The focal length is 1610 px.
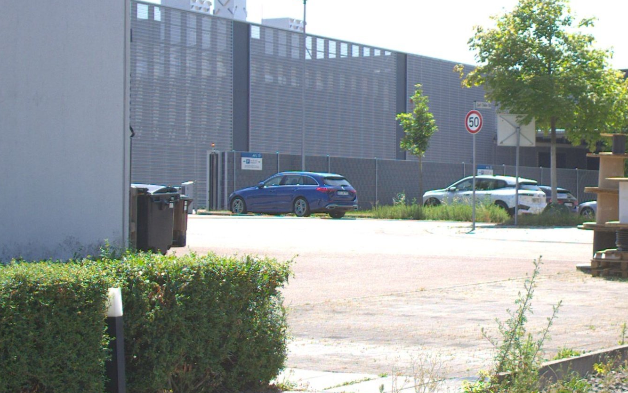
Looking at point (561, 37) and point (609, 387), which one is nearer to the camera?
point (609, 387)

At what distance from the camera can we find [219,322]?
9.28 meters

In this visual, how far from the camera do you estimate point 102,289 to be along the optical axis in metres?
8.36

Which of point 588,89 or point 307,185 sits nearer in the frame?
point 588,89

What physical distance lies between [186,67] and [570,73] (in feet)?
98.4

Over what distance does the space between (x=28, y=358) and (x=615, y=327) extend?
8765 mm

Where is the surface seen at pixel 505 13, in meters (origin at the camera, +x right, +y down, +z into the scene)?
(5.47, -5.18, 45.95)

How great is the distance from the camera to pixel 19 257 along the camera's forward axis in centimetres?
966

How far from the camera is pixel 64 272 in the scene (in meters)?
8.80

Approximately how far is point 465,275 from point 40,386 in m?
15.7

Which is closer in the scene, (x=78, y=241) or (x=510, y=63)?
(x=78, y=241)

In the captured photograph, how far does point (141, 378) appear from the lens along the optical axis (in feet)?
30.0

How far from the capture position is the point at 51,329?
8.07m

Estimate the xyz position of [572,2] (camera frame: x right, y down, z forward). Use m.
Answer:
(7.28, -5.43, 45.26)

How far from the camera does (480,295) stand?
19.7m

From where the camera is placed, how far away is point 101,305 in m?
8.34

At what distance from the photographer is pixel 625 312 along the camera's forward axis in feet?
56.7

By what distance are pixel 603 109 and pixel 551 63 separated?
6.46 feet

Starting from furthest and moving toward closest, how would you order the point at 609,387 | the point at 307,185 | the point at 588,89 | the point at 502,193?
the point at 502,193, the point at 307,185, the point at 588,89, the point at 609,387

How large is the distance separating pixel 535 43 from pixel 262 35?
34.7 m

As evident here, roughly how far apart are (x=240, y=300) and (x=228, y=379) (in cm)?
47

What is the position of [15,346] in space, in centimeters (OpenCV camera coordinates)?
(-145, 72, 784)

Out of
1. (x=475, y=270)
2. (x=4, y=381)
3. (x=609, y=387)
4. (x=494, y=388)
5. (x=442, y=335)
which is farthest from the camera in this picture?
(x=475, y=270)
